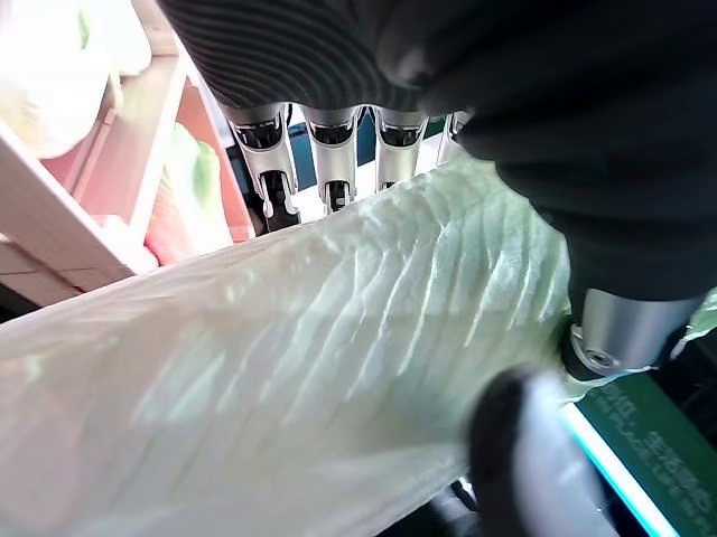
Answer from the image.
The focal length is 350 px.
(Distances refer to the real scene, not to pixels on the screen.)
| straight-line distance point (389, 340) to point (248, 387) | 1.5 inches |
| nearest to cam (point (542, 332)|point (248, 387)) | Point (248, 387) |
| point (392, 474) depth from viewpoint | 3.8 inches |
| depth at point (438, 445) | 3.9 inches |
